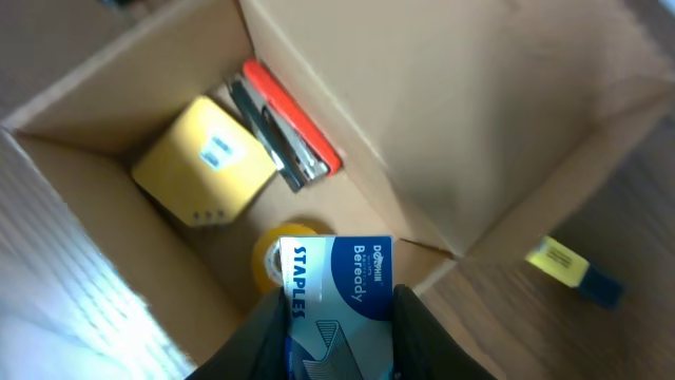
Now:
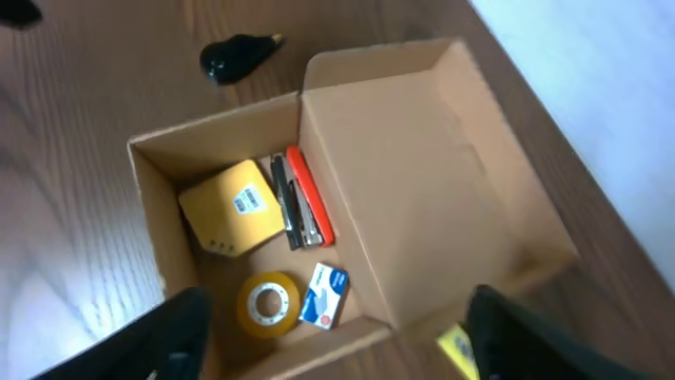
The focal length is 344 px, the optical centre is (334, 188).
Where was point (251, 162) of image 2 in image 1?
[205, 99]
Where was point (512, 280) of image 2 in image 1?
[589, 146]
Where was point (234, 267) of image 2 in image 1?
[234, 232]
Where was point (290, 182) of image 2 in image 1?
[263, 109]
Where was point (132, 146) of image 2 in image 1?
[14, 132]
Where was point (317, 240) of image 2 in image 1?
[321, 169]
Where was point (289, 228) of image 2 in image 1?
[281, 167]
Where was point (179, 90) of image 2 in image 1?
[72, 31]
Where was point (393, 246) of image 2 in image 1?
[427, 152]
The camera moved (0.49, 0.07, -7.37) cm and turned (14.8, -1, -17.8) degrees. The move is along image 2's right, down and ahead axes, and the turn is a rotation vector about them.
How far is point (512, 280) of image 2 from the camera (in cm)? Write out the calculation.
In image 1: (589, 146)
Lens distortion: small
Corrected for the turn = (589, 146) rotated by (-14.8, 1, 17.8) degrees = (593, 319)
Shift in x = 593 - 512 = 81 px
Pixels from centre = 593 - 334 = 259 px
Depth = (focal length * move right - pixels from centre * move ahead) / shift = (344 * 0.49 - 259 * (-7.37)) / 81 = (168.56 - (-1908.83)) / 81 = 2077.39 / 81 = 25.6 cm
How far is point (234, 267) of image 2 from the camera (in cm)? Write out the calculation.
In image 1: (234, 232)
Lens distortion: small
Corrected for the turn = (234, 232) rotated by (-14.8, 1, 17.8) degrees = (212, 291)
Shift in y = 291 - 267 = 24 px
Pixels from centre = 291 - 188 = 103 px
Depth = (focal length * move down - pixels from centre * move ahead) / shift = (344 * 0.07 - 103 * (-7.37)) / 24 = (24.08 - (-759.11)) / 24 = 783.19 / 24 = 32.6 cm
